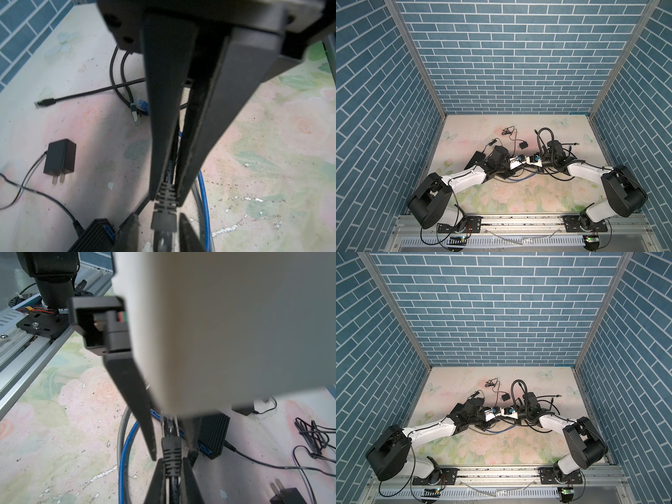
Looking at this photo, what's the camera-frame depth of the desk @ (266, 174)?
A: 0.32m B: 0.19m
B
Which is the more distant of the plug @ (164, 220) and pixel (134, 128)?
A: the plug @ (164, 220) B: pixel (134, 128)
B
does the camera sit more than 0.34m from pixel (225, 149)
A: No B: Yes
A
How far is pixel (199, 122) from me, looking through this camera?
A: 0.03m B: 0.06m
B
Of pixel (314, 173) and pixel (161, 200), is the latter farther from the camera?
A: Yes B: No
B
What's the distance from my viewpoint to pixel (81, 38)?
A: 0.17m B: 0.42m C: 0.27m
B
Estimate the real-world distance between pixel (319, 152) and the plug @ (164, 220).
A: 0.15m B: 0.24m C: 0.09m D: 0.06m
B
